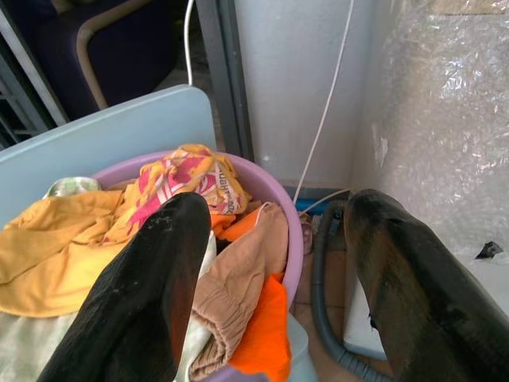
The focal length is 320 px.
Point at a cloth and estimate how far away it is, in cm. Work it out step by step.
Location: (228, 290)
Edge pixels: (204, 274), (256, 305)
Span in pixels = sqrt((256 - 204)**2 + (305 - 274)**2) = 61 px
Real span ~ 5.2 cm
Distance = focal length * real span / span in pixels = 320 * 5.2 / 61 = 27.3 cm
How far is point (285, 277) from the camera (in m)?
0.311
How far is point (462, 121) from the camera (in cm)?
30.4
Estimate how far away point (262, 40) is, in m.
0.856
